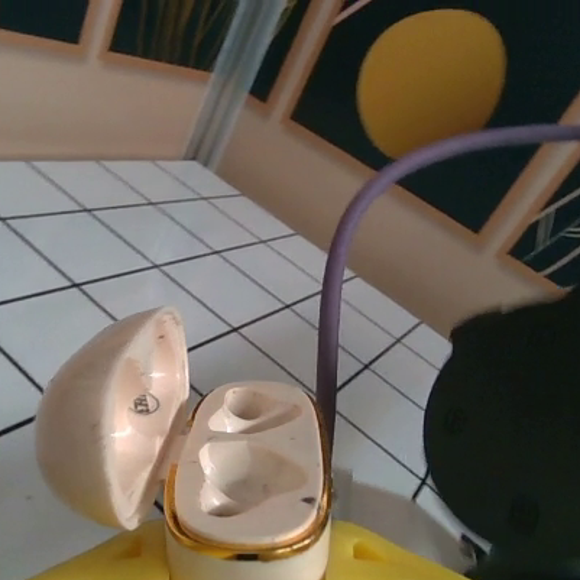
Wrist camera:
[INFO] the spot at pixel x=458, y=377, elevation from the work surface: 19.7 cm
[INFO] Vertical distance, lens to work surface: 25.3 cm
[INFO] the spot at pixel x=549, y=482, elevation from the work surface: 19.8 cm
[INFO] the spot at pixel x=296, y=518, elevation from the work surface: 20.4 cm
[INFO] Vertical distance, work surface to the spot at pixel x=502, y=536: 18.4 cm
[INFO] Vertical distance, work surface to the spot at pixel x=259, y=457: 20.0 cm
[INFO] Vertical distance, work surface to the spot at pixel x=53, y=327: 0.0 cm
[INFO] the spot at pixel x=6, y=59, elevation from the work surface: 8.5 cm
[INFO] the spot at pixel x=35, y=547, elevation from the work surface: 0.0 cm
